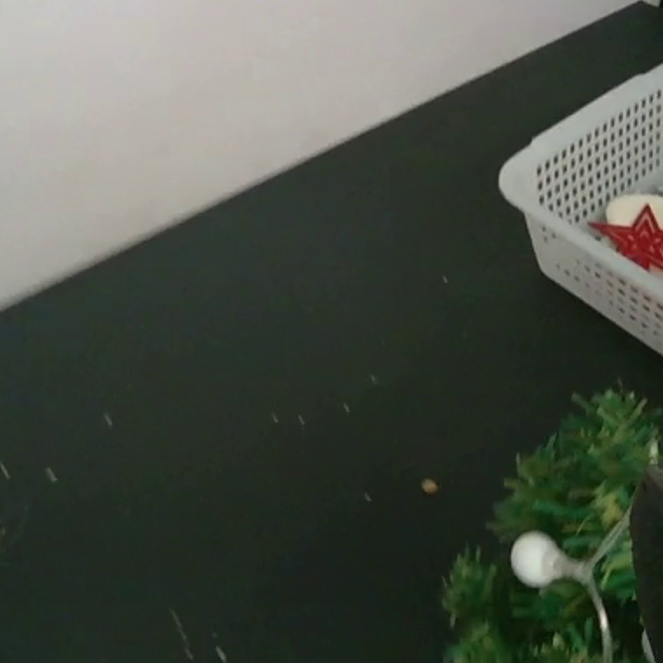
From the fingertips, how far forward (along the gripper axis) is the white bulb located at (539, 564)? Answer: 0.086 m
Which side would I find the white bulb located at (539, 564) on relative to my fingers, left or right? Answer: Right
